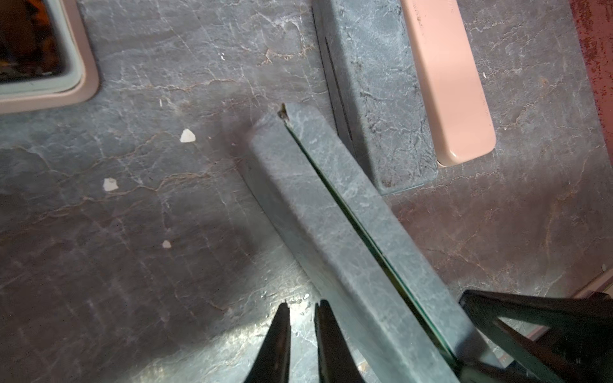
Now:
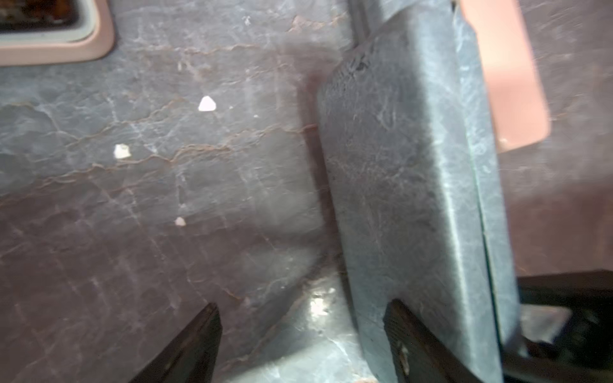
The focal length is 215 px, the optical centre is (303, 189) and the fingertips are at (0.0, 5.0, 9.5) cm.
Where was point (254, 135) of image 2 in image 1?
[232, 162]
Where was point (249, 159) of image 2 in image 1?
[228, 184]
